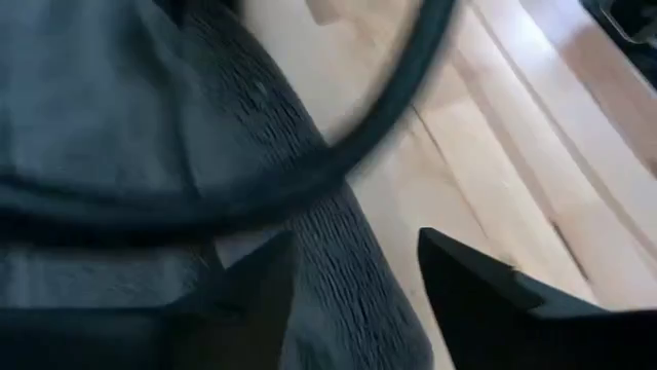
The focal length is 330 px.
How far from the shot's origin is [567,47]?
0.279 metres

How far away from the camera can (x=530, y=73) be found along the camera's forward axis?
0.268 m

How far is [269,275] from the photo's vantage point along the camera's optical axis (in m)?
0.071

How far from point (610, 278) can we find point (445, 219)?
0.111 meters

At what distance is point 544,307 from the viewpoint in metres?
0.060

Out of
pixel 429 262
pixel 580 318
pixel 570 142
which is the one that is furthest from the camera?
pixel 570 142

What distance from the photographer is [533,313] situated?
5.8 cm

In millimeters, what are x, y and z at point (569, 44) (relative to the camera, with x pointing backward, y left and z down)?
(-280, -203, -122)

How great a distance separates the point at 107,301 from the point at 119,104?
13.6cm

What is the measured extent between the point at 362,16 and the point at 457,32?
8.2 cm

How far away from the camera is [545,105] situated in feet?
0.846

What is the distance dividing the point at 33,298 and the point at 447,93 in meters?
0.306

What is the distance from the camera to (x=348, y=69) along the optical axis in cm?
26.5

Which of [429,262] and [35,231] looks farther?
[35,231]

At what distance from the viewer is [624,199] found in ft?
0.762

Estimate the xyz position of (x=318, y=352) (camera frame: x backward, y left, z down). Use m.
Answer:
(-0.188, 0.007, 0.093)

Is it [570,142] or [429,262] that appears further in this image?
[570,142]

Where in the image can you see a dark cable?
(390, 93)
